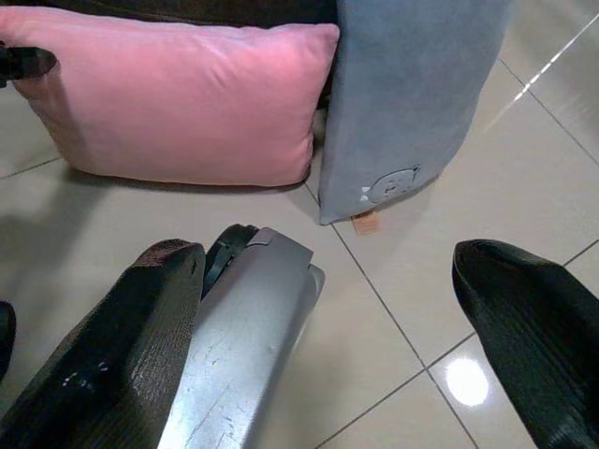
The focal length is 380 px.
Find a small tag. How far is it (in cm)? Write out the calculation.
Location: (367, 224)
Opposite edges: (354, 226), (378, 221)
Size in the image = sqrt((378 - 354)^2 + (226 - 221)^2) = 25 px
Actual size: about 4.3 cm
Depth = focal length * actual size / size in the image = 380 * 4.3 / 25 = 65.4 cm
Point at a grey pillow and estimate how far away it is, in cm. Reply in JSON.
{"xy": [416, 58], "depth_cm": 40.5}
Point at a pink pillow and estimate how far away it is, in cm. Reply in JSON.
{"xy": [154, 102], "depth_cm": 43.3}
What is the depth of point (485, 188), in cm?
70.2
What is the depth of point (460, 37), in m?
0.397
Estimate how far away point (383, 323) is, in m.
0.573
